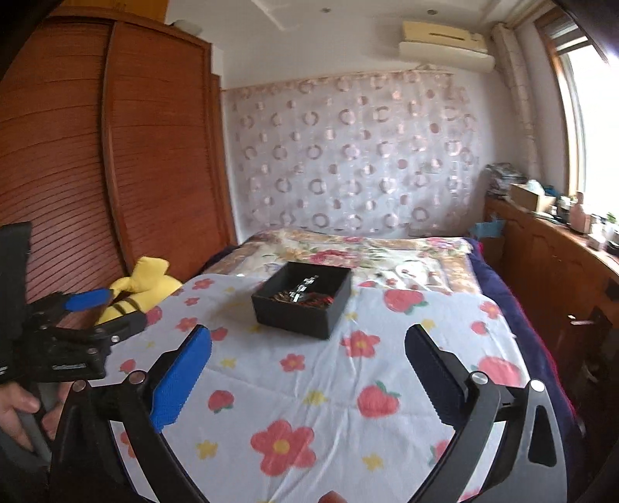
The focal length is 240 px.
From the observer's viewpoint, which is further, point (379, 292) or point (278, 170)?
point (278, 170)

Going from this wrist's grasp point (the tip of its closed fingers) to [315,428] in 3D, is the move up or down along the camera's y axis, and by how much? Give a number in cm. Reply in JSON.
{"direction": "down", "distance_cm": 13.8}

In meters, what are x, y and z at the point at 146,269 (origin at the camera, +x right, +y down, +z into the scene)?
(-0.524, 0.028, 0.646)

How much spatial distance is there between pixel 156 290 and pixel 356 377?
0.709 metres

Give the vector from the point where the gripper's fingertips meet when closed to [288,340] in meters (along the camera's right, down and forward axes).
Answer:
(-0.030, 0.080, 0.209)

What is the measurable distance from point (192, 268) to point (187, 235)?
176 mm

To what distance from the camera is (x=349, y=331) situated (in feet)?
1.133

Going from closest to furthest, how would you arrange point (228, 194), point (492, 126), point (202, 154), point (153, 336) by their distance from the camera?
1. point (153, 336)
2. point (202, 154)
3. point (492, 126)
4. point (228, 194)

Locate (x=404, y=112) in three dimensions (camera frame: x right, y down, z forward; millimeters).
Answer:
(811, -1246, 1605)

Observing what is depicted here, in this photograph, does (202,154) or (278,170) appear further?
(278,170)

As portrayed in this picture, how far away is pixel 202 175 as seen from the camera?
1.180 m

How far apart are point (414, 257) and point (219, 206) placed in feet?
3.790

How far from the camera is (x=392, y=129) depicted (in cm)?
170.2

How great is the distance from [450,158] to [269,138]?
163.6 centimetres

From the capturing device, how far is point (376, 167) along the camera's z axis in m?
1.888

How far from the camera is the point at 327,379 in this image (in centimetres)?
26.7

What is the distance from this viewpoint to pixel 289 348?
32.2 cm

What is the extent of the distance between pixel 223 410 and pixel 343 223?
205.7 centimetres

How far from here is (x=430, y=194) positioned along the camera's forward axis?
1.826 metres

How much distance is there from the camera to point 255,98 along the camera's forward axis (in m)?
1.854

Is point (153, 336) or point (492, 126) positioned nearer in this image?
point (153, 336)

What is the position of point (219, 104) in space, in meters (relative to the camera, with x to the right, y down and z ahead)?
(-0.868, -1.534, 1.856)

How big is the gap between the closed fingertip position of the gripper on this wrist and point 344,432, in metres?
0.158

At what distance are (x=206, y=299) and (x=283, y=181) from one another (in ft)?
6.157

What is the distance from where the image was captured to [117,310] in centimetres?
53.8

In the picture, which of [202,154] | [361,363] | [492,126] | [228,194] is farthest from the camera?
[228,194]

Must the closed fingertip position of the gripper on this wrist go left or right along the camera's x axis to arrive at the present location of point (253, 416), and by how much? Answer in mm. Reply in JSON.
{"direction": "left", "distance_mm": 62}
